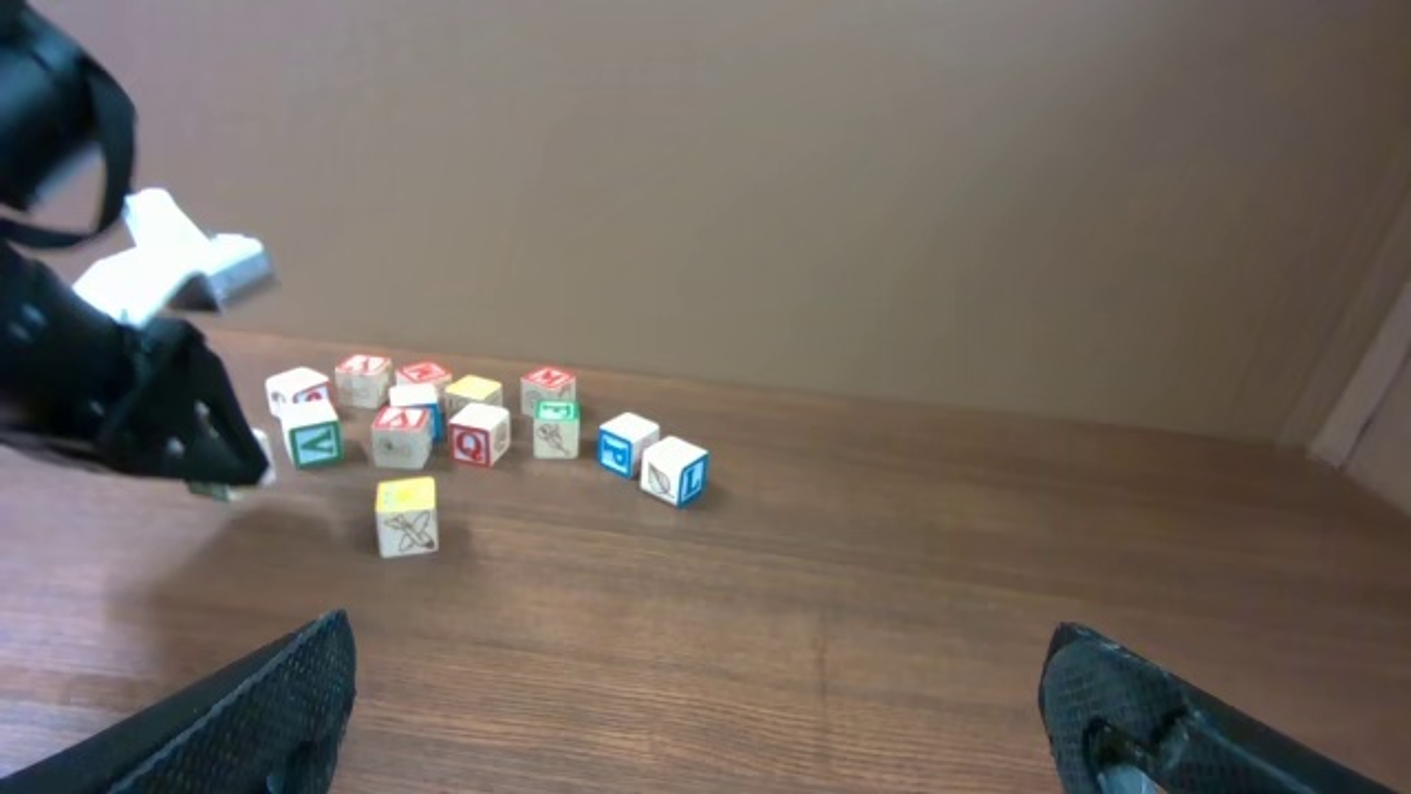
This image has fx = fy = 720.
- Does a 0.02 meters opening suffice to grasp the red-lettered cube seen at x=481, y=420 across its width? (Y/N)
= N.
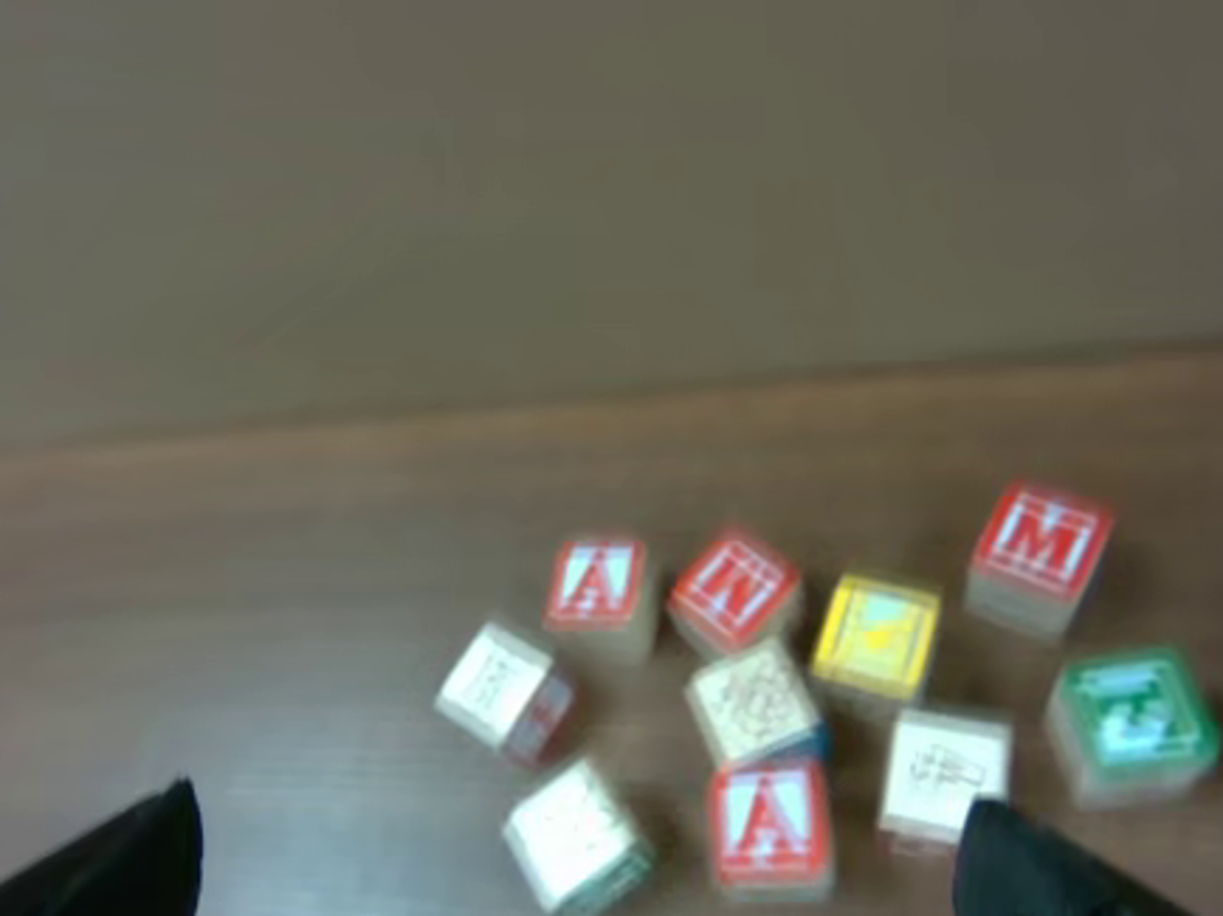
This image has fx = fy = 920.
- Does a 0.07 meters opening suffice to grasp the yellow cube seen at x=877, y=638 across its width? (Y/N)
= Y.
